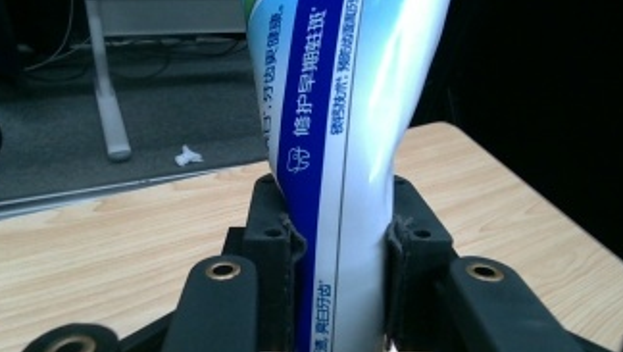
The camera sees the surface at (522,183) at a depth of 52.1 centimeters.
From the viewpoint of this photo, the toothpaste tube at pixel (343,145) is 8.2 centimeters away.
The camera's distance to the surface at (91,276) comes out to 32.2 centimeters.
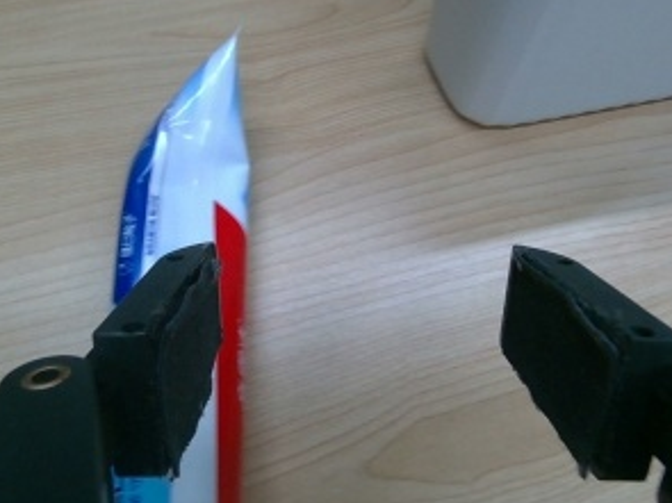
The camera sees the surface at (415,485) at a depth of 15.7 centimeters.
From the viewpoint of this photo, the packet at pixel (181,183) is 16.7 centimeters away.
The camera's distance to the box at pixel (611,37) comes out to 19.4 centimeters.
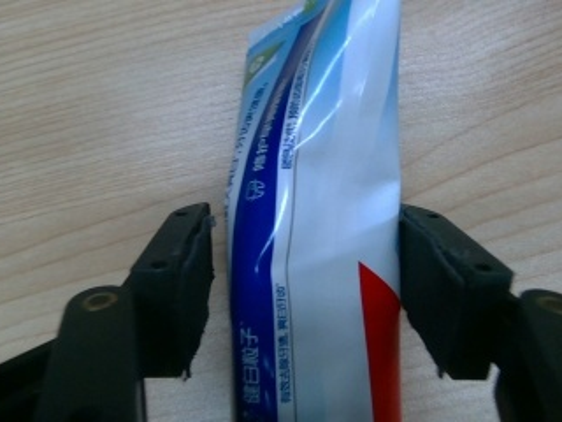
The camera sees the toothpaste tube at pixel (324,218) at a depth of 8.4 centimeters.
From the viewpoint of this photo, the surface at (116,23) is 12.7 centimeters away.
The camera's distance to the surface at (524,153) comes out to 11.4 centimeters.
